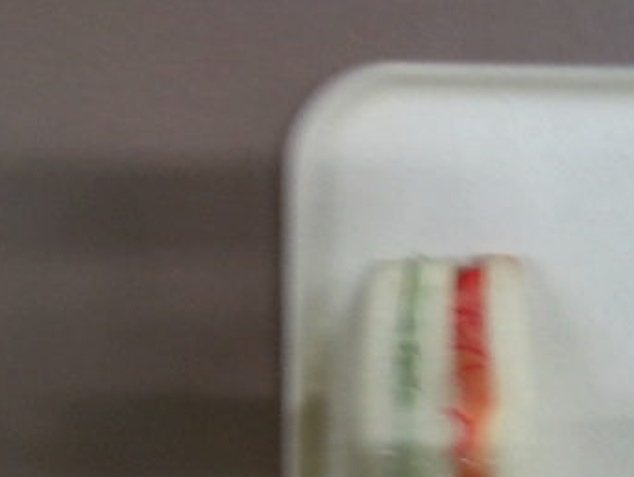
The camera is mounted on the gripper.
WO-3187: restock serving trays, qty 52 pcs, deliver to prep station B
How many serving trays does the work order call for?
52 pcs
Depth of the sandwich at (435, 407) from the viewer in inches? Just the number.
8.4
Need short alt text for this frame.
A blurry wrist-camera view of a layered sandwich with green and red fillings on a white tray.
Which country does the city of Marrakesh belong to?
Marrakesh is in Morocco.
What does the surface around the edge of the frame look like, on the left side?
It's a plain, dark grey-brown surface with some darker shadowy bands across it.
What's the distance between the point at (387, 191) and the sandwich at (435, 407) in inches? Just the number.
2.9
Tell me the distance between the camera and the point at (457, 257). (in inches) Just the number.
9.7
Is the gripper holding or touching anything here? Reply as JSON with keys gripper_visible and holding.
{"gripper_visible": false, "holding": null}
